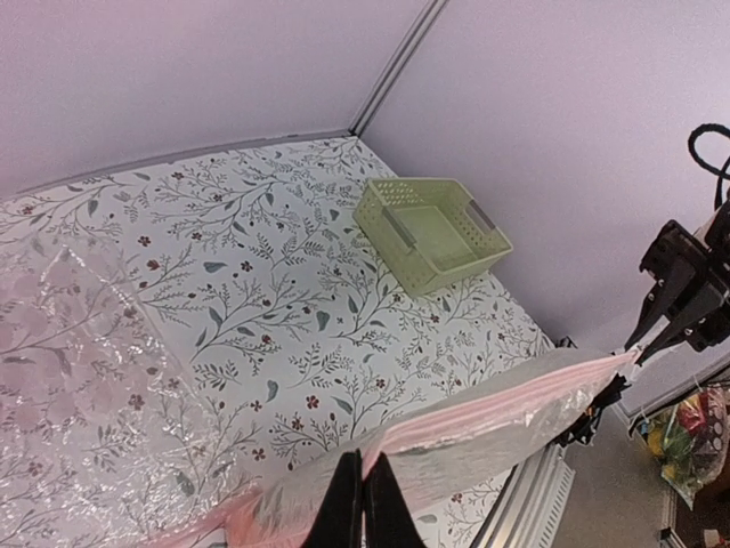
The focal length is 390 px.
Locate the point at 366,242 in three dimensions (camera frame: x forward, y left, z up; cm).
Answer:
(67.0, -0.9, 4.5)

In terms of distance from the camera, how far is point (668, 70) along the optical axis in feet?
1.668

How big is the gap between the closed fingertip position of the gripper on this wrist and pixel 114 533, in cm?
31.9

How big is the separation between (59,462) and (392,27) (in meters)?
0.907

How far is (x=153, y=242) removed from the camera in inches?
17.86

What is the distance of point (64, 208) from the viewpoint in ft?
1.331

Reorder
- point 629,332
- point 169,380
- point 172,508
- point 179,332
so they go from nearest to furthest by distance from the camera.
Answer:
point 172,508, point 169,380, point 179,332, point 629,332

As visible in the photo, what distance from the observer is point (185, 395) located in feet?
1.187

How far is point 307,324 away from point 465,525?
33.8 centimetres

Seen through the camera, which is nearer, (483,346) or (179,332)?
(179,332)

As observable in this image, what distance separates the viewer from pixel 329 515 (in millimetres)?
64

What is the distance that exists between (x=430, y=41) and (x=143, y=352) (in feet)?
2.748

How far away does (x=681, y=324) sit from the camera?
0.207 metres

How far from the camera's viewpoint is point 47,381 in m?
0.286

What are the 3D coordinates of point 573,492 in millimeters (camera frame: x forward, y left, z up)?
(525, -364, -385)

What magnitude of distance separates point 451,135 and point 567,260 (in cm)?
38.3

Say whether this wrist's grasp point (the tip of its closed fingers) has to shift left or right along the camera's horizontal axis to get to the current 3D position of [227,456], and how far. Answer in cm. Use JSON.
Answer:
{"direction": "left", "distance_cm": 13.4}

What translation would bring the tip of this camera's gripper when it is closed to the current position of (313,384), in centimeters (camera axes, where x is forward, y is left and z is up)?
(35.4, 5.8, -8.6)

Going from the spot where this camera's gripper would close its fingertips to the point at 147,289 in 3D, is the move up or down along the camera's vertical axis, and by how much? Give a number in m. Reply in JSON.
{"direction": "up", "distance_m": 0.027}

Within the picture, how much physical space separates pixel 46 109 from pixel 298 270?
418 mm

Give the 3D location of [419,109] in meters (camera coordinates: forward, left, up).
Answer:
(0.862, -0.137, 0.377)

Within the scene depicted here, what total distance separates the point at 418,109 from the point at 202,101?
512 millimetres

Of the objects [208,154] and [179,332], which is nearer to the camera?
[179,332]

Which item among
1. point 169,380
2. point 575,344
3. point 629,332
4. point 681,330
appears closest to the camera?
point 681,330

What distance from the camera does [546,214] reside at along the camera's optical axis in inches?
30.02

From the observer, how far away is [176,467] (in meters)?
0.311

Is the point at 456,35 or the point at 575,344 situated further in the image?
the point at 575,344
